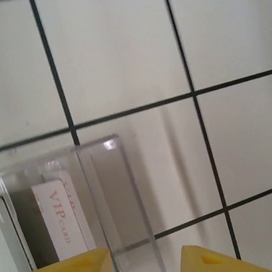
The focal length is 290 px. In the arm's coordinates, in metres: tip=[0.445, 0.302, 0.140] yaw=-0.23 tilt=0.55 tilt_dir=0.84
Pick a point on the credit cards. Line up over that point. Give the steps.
Credit cards: at (57, 215)
Going straight down, the gripper lands at: (97, 205)
Error right in the picture ≈ -0.028 m
Error up in the picture ≈ 0.003 m
Picture right, in the arm's axes = (cos(yaw), sin(yaw)) = (cos(-0.23), sin(-0.23)) = (0.974, -0.228)
Picture up, in the arm's axes = (-sin(yaw), cos(yaw)) = (0.228, 0.974)
Move = error right · picture right + error up · picture up = -0.028 · (0.974, -0.228) + 0.003 · (0.228, 0.974) = (-0.027, 0.009) m
Goal = tip + move = (0.445, 0.302) + (-0.027, 0.009) = (0.418, 0.311) m
Distance to move = √((-0.027)² + 0.009²) = 0.028 m
Lined up before the move (within 0.02 m)? 0.028 ≥ 0.02, so no
